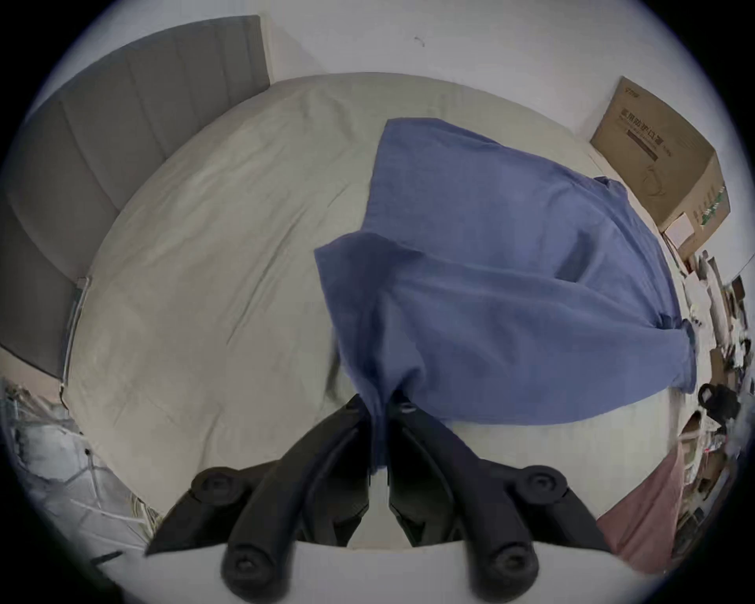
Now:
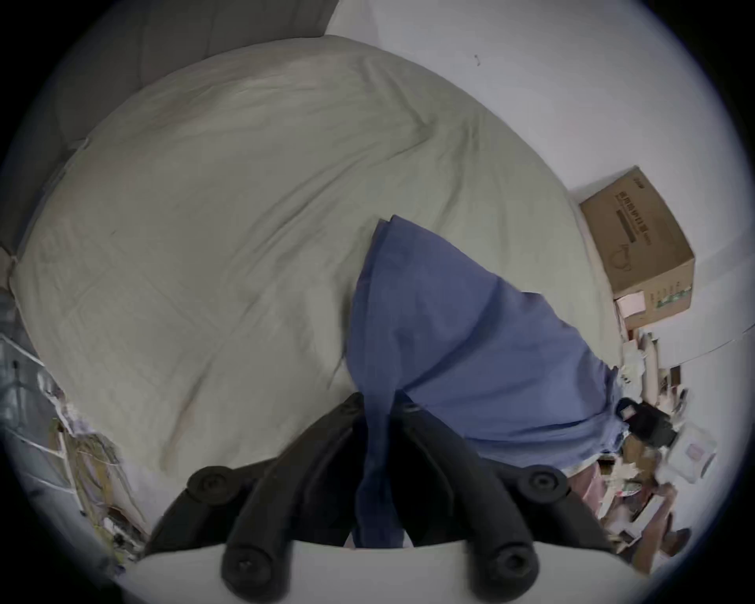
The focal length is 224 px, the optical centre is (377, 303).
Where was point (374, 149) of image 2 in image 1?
[314, 199]
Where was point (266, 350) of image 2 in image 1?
[242, 448]
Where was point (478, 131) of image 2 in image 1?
[446, 112]
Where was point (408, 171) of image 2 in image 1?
[356, 207]
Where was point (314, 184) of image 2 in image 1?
[255, 275]
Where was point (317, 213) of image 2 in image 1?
[261, 307]
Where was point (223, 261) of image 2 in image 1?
[199, 378]
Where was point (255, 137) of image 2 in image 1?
[204, 242]
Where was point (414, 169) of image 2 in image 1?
[363, 200]
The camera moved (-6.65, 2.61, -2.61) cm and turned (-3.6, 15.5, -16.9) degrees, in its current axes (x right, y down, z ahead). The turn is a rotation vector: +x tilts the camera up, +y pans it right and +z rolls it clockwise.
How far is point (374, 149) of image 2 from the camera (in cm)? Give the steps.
Match in image 1: (314, 199)
Lens distortion: too large to triangulate
Depth ≈ 17.9 cm
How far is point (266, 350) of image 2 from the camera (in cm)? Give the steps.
Match in image 1: (242, 448)
Lens distortion: too large to triangulate
Depth ≈ 9.9 cm
